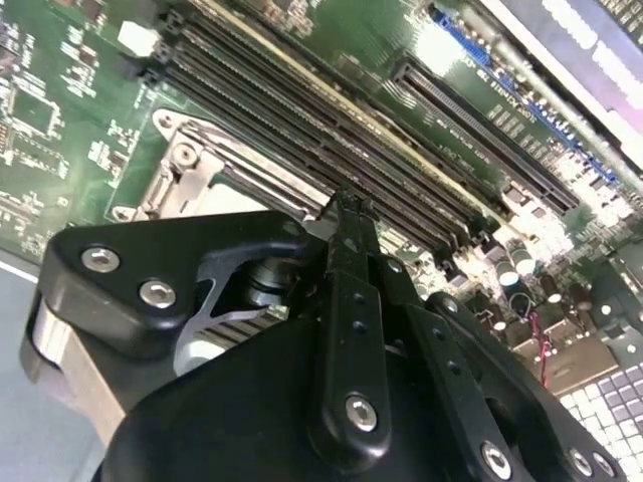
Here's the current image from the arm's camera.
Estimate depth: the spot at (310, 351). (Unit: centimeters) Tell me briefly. From the lens, the spot at (310, 351) is about 7.9 cm away.
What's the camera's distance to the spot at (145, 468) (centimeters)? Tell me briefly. In camera coordinates, the spot at (145, 468) has a depth of 4.9 cm.
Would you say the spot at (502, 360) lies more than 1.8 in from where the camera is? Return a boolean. True
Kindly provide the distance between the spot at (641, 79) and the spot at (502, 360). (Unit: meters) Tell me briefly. Going straight from the spot at (641, 79) to the spot at (502, 360) covers 0.067 m.
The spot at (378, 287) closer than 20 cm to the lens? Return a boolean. True
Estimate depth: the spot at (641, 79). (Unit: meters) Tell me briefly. Along the camera's viewing axis, the spot at (641, 79) is 0.068 m out.
